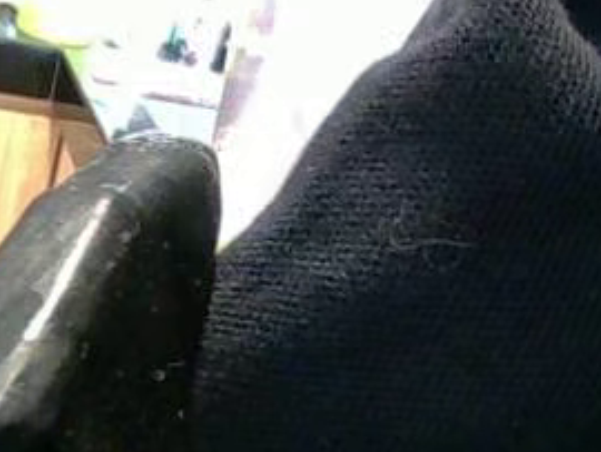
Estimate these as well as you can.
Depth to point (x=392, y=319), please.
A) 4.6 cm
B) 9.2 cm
B) 9.2 cm

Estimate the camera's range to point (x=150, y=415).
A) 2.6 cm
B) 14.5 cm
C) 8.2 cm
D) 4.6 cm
C) 8.2 cm

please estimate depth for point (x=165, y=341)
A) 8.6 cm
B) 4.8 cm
A) 8.6 cm

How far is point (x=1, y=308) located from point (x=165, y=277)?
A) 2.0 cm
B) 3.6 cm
A) 2.0 cm

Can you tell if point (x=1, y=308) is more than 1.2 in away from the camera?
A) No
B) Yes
B) Yes

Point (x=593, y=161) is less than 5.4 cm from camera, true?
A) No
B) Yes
A) No

